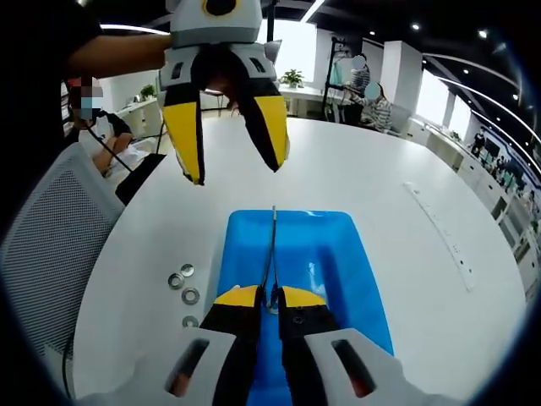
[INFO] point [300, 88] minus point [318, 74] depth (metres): -0.62
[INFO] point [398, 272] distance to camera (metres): 0.18
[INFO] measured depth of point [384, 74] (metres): 2.60
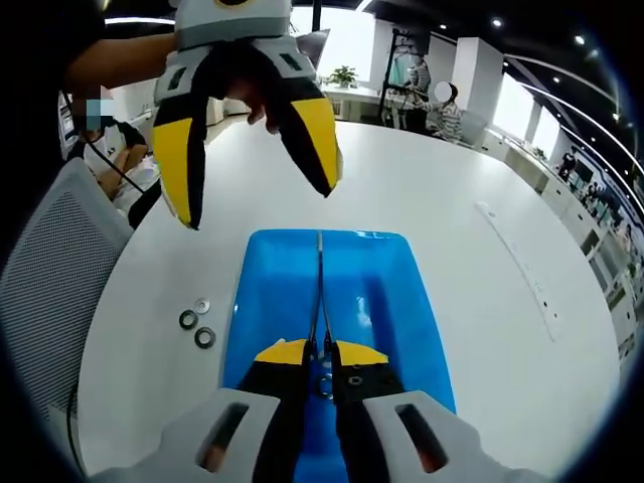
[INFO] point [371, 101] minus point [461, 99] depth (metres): -0.89
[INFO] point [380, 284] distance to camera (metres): 0.18
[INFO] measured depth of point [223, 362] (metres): 0.13
